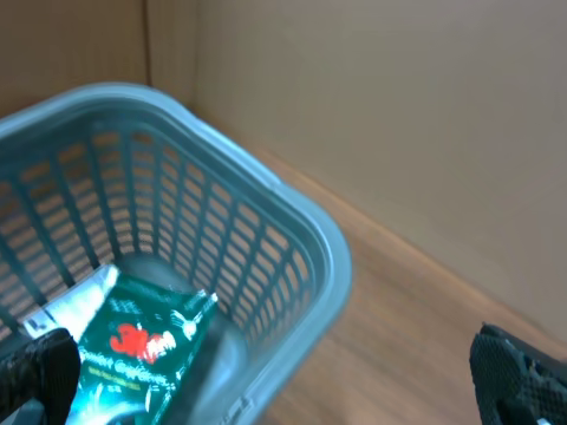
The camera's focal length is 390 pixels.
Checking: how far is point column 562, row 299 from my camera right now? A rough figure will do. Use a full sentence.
Point column 562, row 299 is at a depth of 0.59 meters.
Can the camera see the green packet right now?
Yes
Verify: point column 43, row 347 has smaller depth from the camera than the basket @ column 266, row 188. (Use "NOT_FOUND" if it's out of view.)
Yes
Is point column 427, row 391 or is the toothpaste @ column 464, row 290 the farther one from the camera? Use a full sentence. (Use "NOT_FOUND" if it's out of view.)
NOT_FOUND
